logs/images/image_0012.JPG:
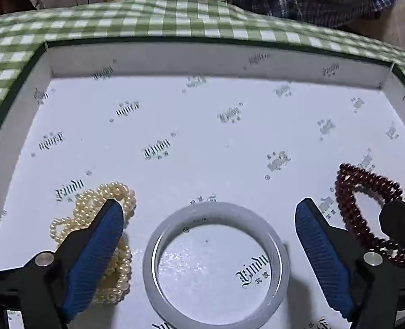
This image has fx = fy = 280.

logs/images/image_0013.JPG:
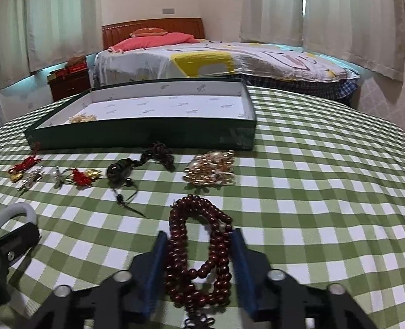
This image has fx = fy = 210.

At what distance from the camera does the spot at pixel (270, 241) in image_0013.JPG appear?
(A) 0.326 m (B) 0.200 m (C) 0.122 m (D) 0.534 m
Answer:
(C) 0.122 m
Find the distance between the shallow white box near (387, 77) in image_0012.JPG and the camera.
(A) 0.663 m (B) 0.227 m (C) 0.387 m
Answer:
(B) 0.227 m
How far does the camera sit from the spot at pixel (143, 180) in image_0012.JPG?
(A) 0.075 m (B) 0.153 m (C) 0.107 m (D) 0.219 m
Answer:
(B) 0.153 m
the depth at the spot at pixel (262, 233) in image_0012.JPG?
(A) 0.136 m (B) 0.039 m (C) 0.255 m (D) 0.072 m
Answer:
(A) 0.136 m
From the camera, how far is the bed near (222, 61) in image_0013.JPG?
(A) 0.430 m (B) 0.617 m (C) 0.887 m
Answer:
(B) 0.617 m
